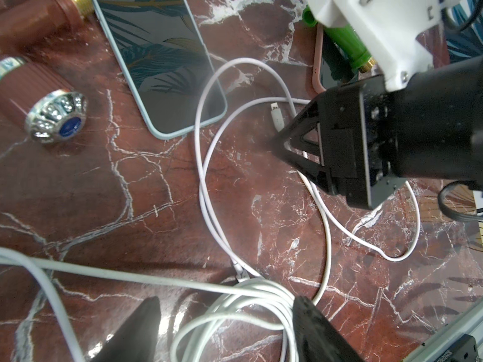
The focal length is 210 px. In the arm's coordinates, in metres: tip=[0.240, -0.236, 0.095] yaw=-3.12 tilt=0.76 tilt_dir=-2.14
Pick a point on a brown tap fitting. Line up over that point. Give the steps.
Brown tap fitting: pixel (49, 105)
Where the gripper would land: (177, 266)
Error right in the picture ≈ -0.081 m
Error up in the picture ≈ 0.093 m
Picture right, in the arm's axes = (cos(yaw), sin(yaw)) = (cos(-3.12), sin(-3.12)) = (-1.000, -0.022)
Picture up, in the arm's axes = (-sin(yaw), cos(yaw)) = (0.022, -1.000)
Move = error right × picture right + error up × picture up = -0.081 × (-1.000, -0.022) + 0.093 × (0.022, -1.000) = (0.083, -0.091) m
Goal = tip + move = (0.240, -0.236) + (0.083, -0.091) = (0.323, -0.327) m
Distance to move = √(0.083² + (-0.091)²) = 0.123 m
Lined up before the move (within 0.02 m)? 0.123 ≥ 0.02, so no
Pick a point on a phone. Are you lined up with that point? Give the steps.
Phone: pixel (151, 31)
Where the gripper would land: (177, 266)
Error right in the picture ≈ -0.028 m
Error up in the picture ≈ 0.177 m
Picture right, in the arm's axes = (cos(yaw), sin(yaw)) = (cos(-3.12), sin(-3.12)) = (-1.000, -0.022)
Picture up, in the arm's axes = (-sin(yaw), cos(yaw)) = (0.022, -1.000)
Move = error right × picture right + error up × picture up = -0.028 × (-1.000, -0.022) + 0.177 × (0.022, -1.000) = (0.032, -0.176) m
Goal = tip + move = (0.240, -0.236) + (0.032, -0.176) = (0.272, -0.412) m
Distance to move = √(0.032² + (-0.176)²) = 0.179 m
Lined up (within 0.02 m)? 0.179 ≥ 0.02, so no
